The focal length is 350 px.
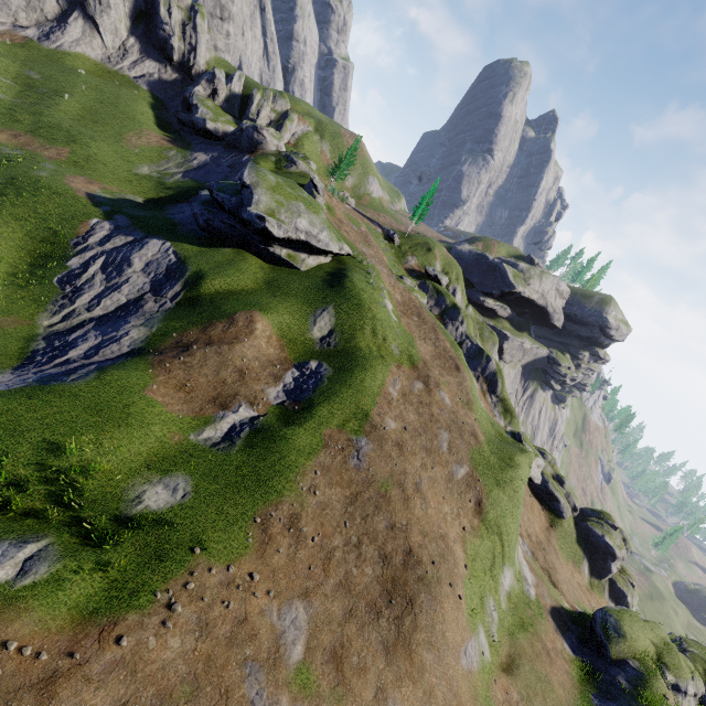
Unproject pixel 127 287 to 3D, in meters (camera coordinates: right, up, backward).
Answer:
(-18.87, 5.49, -29.53)

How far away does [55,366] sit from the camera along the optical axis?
71.8 feet

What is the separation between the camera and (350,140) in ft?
230

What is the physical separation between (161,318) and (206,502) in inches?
645

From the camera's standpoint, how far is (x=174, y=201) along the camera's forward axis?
144 feet

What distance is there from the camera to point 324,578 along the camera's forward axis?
15742 millimetres

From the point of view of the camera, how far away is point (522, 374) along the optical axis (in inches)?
3024

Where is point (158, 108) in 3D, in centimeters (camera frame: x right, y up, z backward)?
(-3094, 3883, -5609)

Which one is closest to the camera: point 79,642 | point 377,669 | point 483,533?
point 79,642

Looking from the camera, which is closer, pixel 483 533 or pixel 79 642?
pixel 79 642

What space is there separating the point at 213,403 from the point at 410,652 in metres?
16.4

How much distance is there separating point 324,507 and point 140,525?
26.9 feet

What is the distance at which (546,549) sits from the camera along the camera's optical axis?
35.3 m

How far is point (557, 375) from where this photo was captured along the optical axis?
7675cm

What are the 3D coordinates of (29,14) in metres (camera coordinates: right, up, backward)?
(-47.55, 49.66, -51.84)

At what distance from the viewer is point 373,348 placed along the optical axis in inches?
1219

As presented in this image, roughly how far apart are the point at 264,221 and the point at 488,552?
101 ft

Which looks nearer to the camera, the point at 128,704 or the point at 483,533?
the point at 128,704

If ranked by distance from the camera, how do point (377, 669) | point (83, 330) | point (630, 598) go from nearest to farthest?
1. point (377, 669)
2. point (83, 330)
3. point (630, 598)

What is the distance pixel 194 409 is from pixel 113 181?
36390mm

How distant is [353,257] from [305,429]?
2489 centimetres

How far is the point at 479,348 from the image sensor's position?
4797 centimetres
